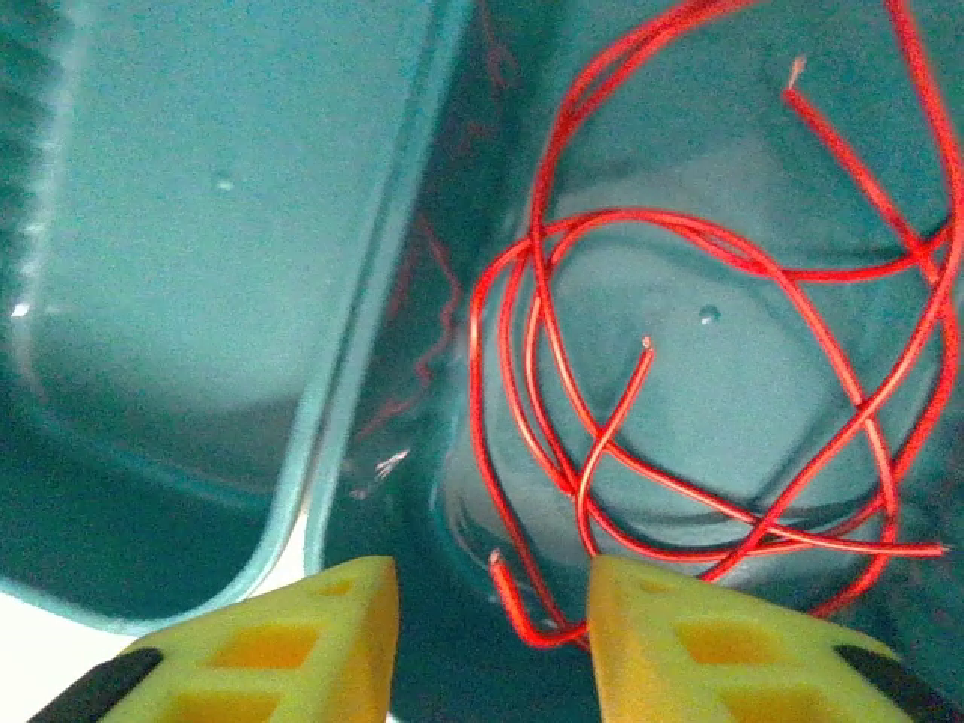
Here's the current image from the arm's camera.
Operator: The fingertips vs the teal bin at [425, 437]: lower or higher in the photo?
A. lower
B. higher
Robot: A
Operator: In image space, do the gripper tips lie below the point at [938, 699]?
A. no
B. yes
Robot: A
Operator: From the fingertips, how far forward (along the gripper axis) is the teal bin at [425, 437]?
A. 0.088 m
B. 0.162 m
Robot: A
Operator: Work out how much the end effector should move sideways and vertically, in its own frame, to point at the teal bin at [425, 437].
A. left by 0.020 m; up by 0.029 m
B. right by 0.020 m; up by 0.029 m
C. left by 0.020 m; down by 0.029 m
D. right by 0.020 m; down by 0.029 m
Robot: C
